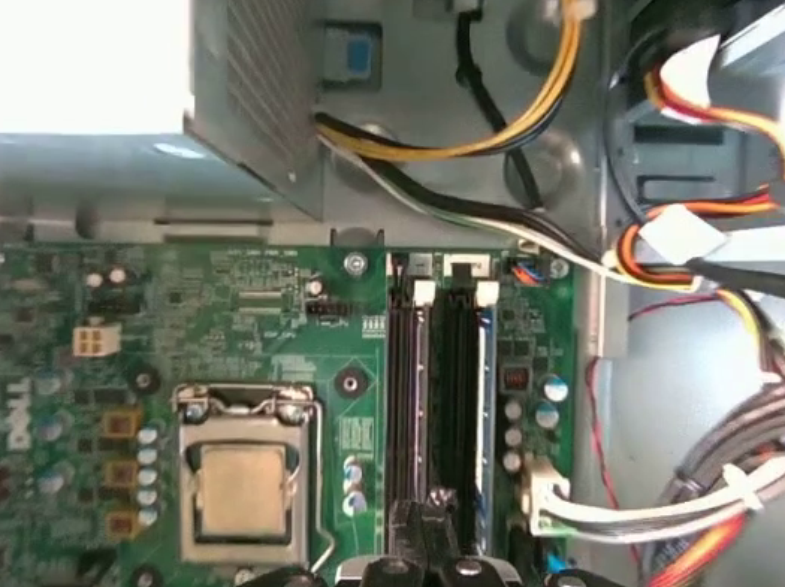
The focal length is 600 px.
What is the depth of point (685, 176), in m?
0.22
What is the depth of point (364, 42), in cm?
22.0
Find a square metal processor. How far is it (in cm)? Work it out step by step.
Location: (241, 489)
Opposite edges: (241, 444), (241, 536)
Size in the image = 536 − 444 = 92 px
Physical size ≈ 3.4 cm
Depth = focal length × physical size / size in the image = 600 × 3.4 / 92 = 22.2 cm
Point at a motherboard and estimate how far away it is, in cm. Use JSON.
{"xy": [151, 424], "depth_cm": 21.4}
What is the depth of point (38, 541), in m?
0.22
